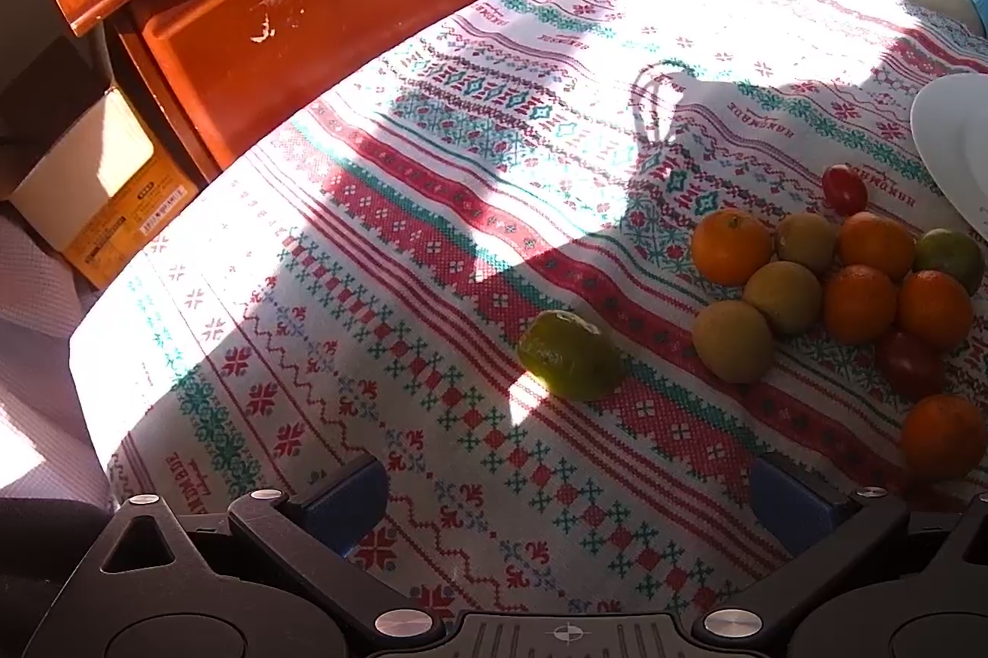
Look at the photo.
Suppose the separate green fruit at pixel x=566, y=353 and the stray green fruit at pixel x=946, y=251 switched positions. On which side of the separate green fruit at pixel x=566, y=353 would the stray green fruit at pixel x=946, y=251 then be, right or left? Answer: Left.
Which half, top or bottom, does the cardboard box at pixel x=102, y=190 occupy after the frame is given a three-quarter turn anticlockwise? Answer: Top.
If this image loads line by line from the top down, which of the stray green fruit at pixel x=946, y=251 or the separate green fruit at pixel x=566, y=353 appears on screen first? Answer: The stray green fruit.
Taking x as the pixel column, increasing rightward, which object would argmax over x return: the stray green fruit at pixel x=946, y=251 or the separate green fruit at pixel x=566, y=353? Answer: The stray green fruit.
